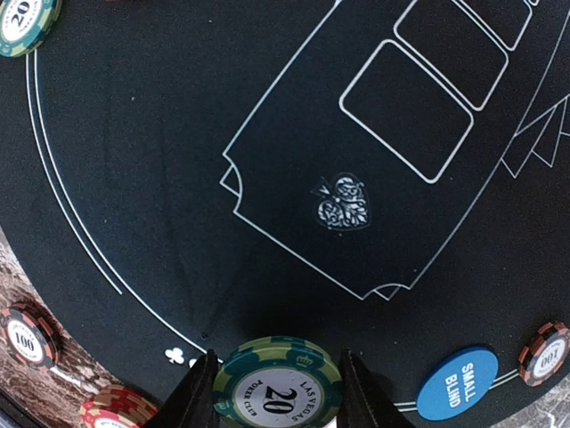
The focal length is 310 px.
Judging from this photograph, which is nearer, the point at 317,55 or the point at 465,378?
the point at 317,55

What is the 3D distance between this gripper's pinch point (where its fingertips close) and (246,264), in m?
0.039

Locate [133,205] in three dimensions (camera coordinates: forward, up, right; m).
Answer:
(0.104, 0.003, -0.053)

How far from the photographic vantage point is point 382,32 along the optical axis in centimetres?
9.0

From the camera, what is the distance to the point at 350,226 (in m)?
0.105

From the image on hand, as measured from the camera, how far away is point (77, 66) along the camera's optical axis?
9.2cm

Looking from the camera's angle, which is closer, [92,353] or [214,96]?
[214,96]

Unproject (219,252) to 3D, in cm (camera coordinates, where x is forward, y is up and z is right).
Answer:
(10.7, -1.4, -2.0)

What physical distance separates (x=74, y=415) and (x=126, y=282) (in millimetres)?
125

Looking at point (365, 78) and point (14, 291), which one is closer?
point (365, 78)

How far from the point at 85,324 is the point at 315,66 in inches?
5.68

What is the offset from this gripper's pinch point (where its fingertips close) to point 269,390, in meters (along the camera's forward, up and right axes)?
(-0.013, 0.000, -0.003)

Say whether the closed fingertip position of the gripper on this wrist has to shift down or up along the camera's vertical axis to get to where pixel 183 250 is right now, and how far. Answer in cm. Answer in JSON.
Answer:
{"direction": "up", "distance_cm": 3.9}

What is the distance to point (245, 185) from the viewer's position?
0.335 ft

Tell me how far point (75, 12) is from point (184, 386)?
14.1cm

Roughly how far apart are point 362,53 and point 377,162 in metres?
0.039

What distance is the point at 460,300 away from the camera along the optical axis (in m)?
0.112

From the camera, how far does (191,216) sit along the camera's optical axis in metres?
0.105

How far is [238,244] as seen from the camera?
4.20 inches

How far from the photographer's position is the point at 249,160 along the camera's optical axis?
0.100 m

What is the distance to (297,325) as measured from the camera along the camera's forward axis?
0.114 metres

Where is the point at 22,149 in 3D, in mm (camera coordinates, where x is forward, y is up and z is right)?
(99, 28, -110)

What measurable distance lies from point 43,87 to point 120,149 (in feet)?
0.162

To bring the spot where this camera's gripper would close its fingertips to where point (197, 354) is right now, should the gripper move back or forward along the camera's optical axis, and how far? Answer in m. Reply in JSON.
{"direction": "forward", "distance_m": 0.024}

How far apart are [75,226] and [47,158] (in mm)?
31
